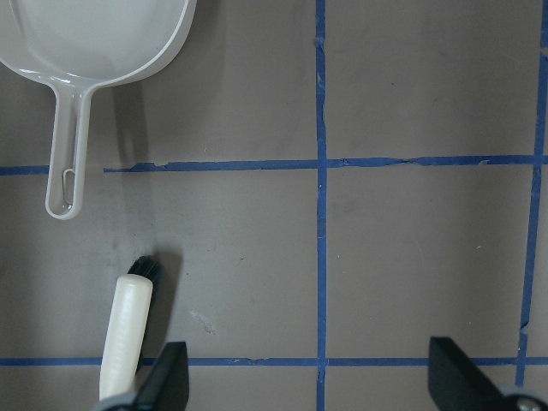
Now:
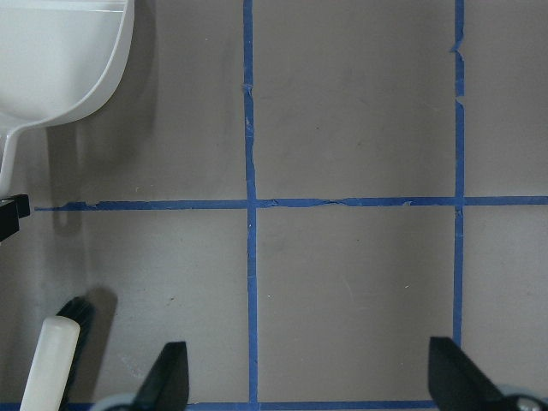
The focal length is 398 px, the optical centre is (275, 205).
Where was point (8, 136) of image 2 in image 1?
[82, 96]
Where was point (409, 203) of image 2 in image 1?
[485, 162]
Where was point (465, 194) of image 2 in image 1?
[544, 152]
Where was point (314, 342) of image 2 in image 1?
[383, 302]
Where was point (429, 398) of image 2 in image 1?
[495, 356]
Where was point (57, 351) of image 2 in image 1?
[136, 309]
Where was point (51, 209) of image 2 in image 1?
[120, 170]
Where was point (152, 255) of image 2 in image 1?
[222, 216]
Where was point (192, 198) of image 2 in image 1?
[261, 158]
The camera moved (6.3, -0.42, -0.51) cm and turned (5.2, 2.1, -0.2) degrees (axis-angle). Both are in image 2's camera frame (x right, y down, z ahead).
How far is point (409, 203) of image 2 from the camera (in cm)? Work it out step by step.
In image 1: (485, 162)
Lens distortion: small
With the camera's turn undone = (485, 162) rotated by (-5.2, -2.1, 0.2) degrees = (466, 199)
Parallax in x = 466 - 409 = 57 px
Pixels from centre = 466 - 275 = 191 px
Depth = (focal length * move right - pixels from centre * move ahead) / parallax = (398 * 6.3 - 191 * (-0.51)) / 57 = (2507.4 - (-97.41)) / 57 = 2604.81 / 57 = 45.7 cm
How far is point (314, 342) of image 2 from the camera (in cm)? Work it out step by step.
In image 1: (383, 302)
Lens distortion: small
With the camera's turn undone = (383, 302) rotated by (-5.2, -2.1, 0.2) degrees = (370, 340)
Parallax in x = 370 - 314 = 56 px
Pixels from centre = 370 - 275 = 95 px
Depth = (focal length * move right - pixels from centre * move ahead) / parallax = (398 * 6.3 - 95 * (-0.51)) / 56 = (2507.4 - (-48.45)) / 56 = 2555.85 / 56 = 45.6 cm
